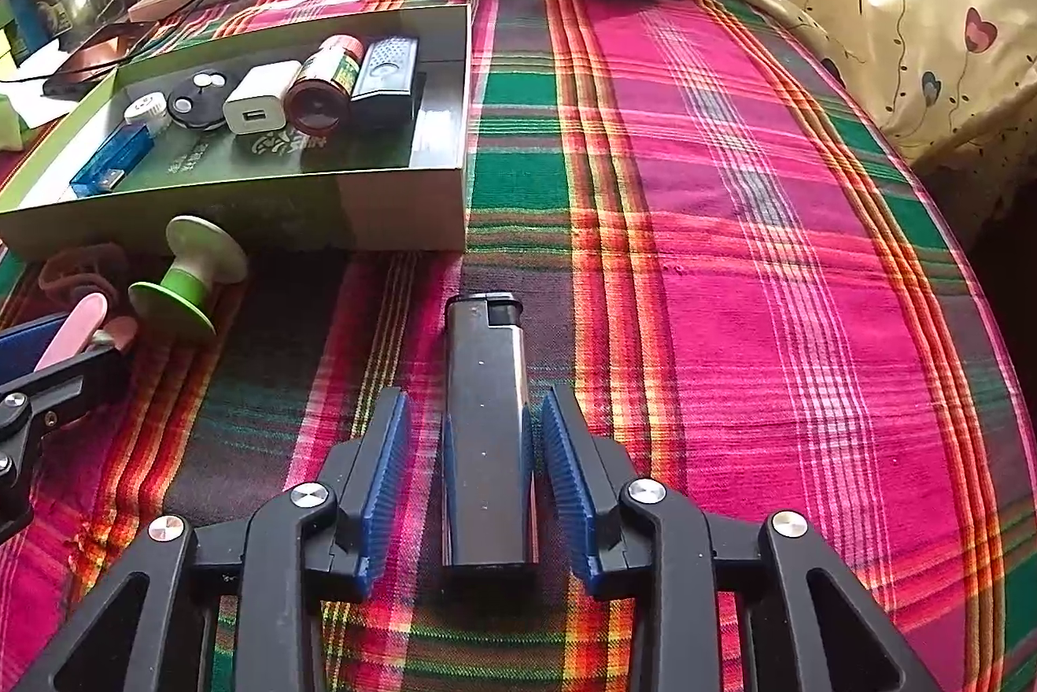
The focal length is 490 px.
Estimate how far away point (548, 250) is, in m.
0.162
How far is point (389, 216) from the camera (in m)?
0.149
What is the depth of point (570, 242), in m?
0.164
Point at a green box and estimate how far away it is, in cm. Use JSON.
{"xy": [367, 190], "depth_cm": 14.1}
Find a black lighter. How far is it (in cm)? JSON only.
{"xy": [489, 489], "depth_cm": 10.3}
